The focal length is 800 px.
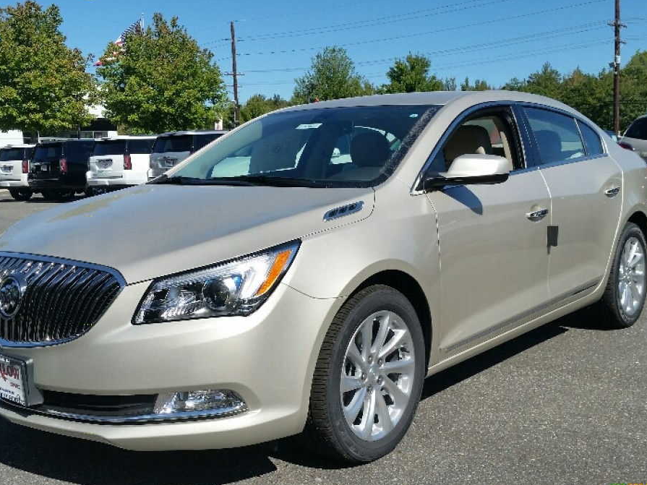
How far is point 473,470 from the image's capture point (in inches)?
133

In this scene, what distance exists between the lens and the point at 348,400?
133 inches

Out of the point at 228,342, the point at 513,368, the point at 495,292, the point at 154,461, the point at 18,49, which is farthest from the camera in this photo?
the point at 18,49

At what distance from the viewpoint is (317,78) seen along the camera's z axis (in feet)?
249

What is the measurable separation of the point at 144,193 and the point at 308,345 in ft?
5.06

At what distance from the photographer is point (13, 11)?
38.2 metres

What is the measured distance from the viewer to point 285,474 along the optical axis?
132 inches

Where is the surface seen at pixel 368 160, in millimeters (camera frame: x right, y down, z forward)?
(225, -415, 4019)

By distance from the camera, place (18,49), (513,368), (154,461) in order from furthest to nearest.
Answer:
(18,49)
(513,368)
(154,461)

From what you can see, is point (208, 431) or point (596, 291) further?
point (596, 291)

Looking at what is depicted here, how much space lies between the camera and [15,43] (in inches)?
1467

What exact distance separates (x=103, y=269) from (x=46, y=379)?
48 cm

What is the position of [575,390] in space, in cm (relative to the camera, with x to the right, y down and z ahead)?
(140, 82, 447)

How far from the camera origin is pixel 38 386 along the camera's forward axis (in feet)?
10.1

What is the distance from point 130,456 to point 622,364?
10.0ft

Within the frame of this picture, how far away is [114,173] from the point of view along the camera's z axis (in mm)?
21585

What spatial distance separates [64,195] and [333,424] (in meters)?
26.2

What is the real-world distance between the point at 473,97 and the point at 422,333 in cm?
154

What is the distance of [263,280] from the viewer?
3.00 metres

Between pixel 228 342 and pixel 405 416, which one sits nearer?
pixel 228 342

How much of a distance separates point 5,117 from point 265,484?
3717 centimetres

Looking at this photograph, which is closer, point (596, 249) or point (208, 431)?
point (208, 431)

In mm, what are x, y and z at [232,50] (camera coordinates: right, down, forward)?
(-5627, -11878, 49152)
